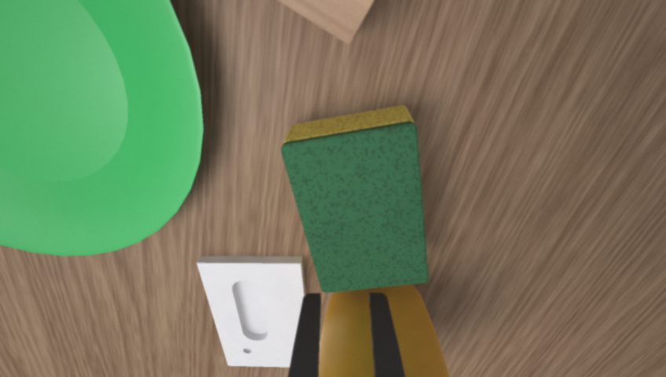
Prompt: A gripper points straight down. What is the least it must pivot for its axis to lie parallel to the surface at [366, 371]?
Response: 1 degree

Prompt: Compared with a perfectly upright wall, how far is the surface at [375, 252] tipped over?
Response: 90 degrees

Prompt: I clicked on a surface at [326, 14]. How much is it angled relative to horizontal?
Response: 0 degrees

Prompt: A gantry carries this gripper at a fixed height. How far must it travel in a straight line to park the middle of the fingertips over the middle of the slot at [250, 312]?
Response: 15.8cm

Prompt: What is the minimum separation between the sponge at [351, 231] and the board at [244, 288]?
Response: 1.7cm

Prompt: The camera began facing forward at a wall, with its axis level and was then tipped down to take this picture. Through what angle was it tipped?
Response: 60 degrees

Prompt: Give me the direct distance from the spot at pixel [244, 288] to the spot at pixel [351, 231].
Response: 12.8cm

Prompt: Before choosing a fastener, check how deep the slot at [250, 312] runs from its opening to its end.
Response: 0.7cm

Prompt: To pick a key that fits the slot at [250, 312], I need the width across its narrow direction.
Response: 2.3cm

